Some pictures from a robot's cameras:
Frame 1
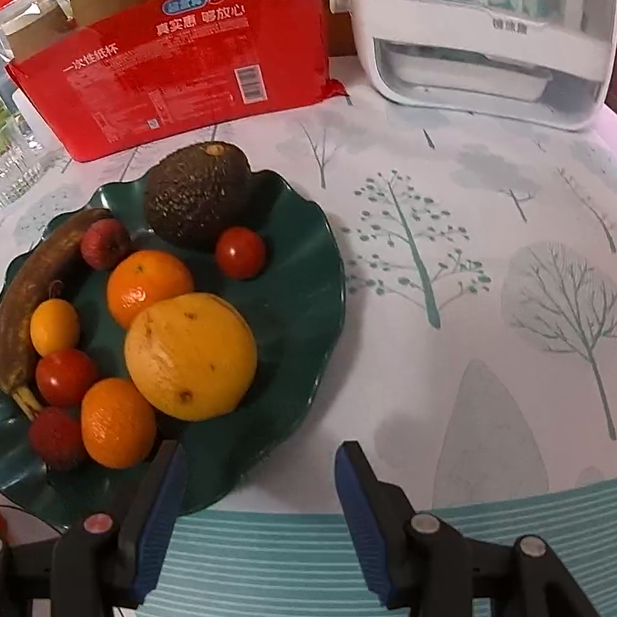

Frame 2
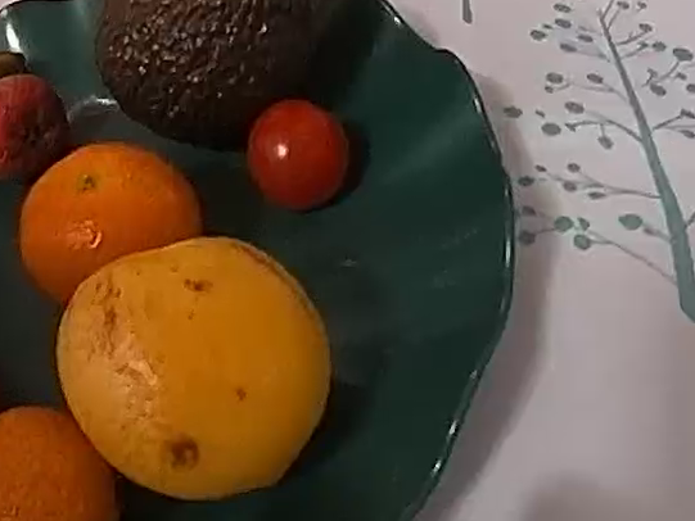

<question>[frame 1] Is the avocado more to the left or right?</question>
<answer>left</answer>
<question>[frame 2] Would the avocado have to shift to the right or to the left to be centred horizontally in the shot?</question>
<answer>right</answer>
